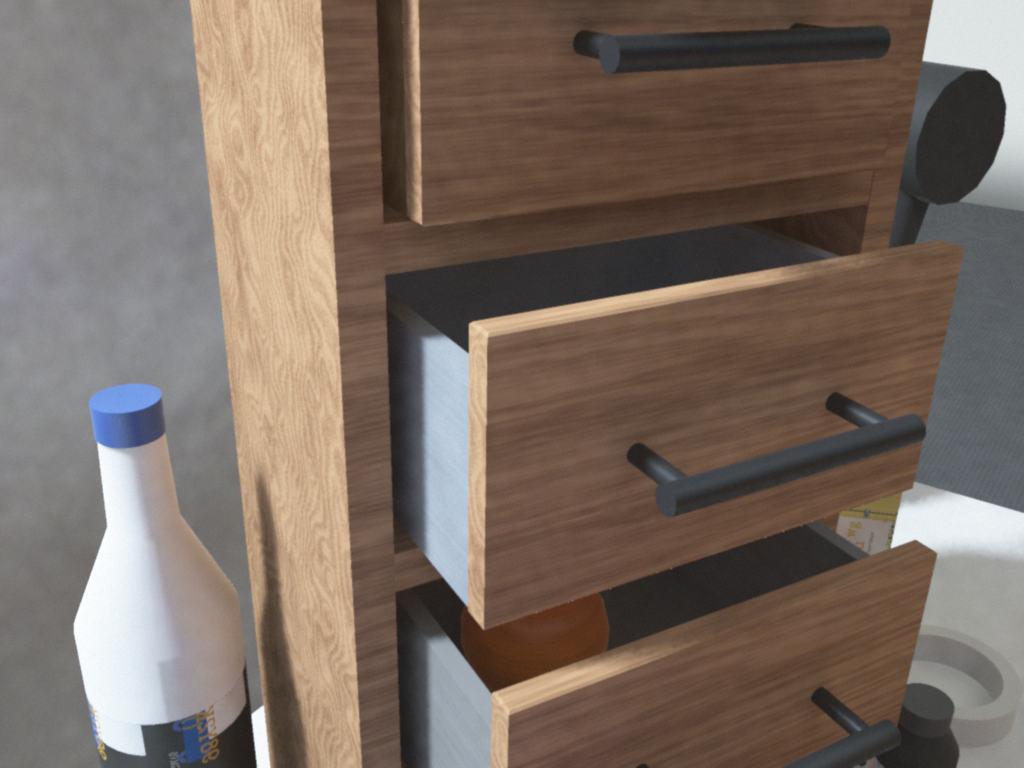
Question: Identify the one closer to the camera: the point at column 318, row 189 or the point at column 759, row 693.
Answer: The point at column 318, row 189

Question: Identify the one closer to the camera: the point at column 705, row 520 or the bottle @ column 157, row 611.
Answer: The point at column 705, row 520

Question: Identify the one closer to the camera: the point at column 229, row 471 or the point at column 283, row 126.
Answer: The point at column 283, row 126

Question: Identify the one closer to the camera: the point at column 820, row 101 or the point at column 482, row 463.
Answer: The point at column 482, row 463

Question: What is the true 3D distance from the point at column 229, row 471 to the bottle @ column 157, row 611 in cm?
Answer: 52.4 centimeters

